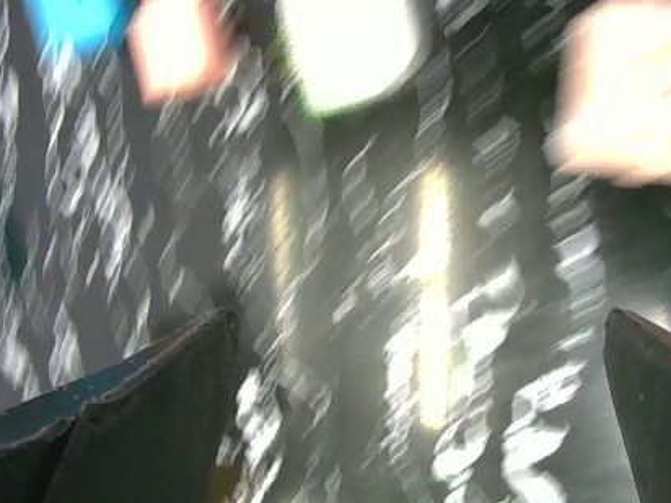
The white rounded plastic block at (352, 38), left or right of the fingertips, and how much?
3.2 cm left
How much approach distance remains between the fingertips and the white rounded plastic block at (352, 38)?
18.4 cm
